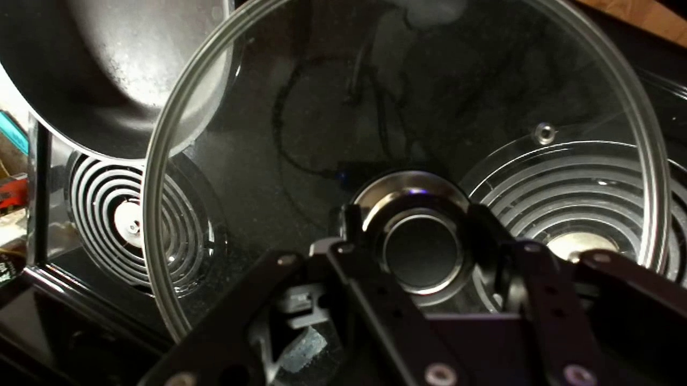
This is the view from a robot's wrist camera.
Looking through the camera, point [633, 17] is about 26.9 centimetres away.
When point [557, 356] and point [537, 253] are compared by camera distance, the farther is point [537, 253].
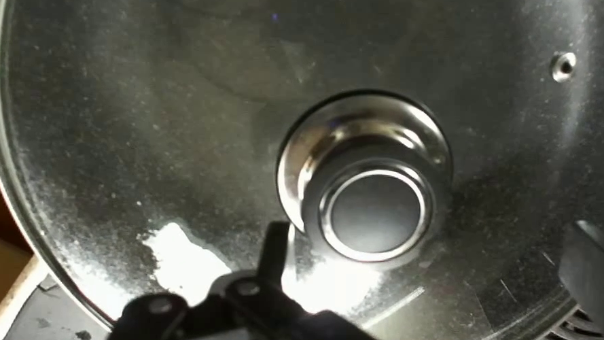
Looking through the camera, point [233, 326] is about 11.1 centimetres away.
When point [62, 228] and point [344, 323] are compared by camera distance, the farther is point [62, 228].
